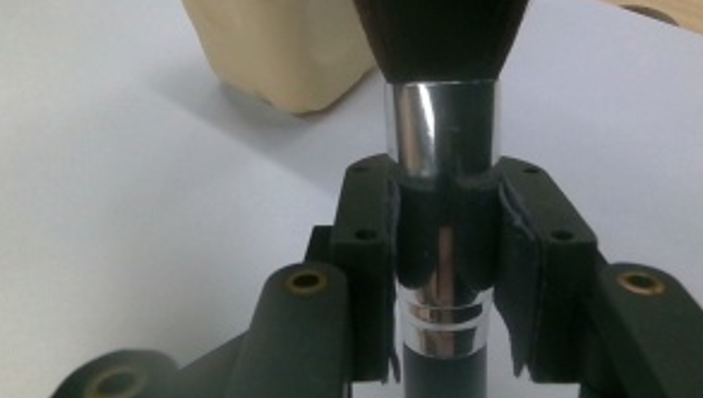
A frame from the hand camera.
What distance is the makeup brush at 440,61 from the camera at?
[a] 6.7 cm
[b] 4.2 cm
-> a
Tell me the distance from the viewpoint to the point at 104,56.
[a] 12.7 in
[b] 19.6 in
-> a
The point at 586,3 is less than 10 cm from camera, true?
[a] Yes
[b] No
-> b
